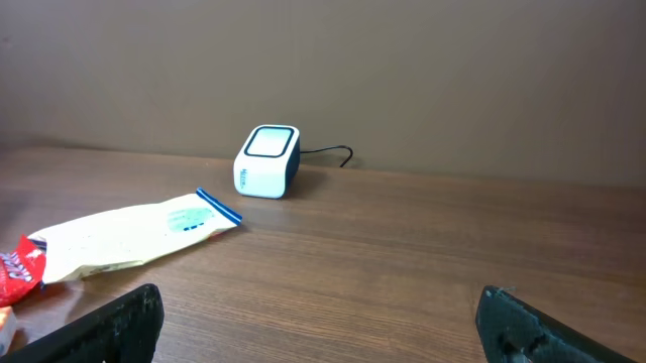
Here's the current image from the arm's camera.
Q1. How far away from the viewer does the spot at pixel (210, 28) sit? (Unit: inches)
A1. 23.3 inches

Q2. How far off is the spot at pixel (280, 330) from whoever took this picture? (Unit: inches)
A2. 11.9 inches

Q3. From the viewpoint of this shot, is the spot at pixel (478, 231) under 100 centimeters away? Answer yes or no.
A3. Yes

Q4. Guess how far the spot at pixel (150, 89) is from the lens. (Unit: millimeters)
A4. 676 millimeters

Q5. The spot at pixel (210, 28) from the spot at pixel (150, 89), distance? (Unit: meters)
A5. 0.193 meters

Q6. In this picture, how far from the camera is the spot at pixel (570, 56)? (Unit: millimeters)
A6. 482 millimeters

